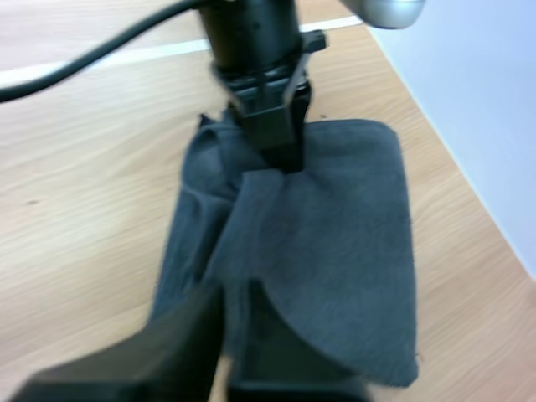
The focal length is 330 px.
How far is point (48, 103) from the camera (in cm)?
24.1
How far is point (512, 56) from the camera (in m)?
0.253
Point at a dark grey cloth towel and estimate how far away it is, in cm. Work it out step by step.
Location: (321, 232)
Opposite edges: (177, 210), (412, 259)
Span in the image = √((412 − 177)² + (259 − 210)²) = 240 px
True span ≈ 17.1 cm
Depth = focal length × true span / span in the image = 330 × 17.1 / 240 = 23.5 cm
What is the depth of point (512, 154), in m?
0.277
